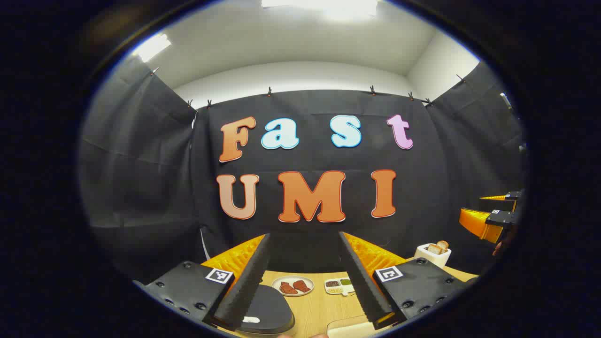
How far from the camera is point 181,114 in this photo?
820 millimetres

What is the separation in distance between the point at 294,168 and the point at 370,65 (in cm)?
161.9

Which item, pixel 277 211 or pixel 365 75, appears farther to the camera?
pixel 365 75

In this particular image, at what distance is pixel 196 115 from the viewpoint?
1013mm

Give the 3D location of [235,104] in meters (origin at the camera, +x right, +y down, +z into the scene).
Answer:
(-0.507, -0.589, 1.008)

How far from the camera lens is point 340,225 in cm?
73.2

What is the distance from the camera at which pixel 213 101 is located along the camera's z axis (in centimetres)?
115.4

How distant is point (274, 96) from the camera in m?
0.962

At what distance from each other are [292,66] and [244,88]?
55.8 cm

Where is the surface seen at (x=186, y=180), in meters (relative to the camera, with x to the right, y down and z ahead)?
(-0.823, 0.087, 0.863)

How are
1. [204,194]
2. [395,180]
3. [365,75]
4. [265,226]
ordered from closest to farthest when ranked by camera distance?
[395,180]
[265,226]
[204,194]
[365,75]

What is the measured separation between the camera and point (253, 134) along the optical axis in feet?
3.051

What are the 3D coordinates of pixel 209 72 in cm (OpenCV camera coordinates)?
(-111.8, -138.2, 120.9)

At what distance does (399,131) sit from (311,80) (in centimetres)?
93.5

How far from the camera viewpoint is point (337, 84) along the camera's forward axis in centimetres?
111.7

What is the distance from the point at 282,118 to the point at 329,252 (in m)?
0.966

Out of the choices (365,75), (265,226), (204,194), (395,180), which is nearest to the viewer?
(395,180)

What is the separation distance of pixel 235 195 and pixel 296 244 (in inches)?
19.80

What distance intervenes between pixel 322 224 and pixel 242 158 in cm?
65.9

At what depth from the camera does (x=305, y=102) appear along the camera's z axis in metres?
0.915

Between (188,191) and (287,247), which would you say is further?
(188,191)

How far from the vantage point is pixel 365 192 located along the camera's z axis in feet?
2.412

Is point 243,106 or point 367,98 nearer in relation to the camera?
point 367,98
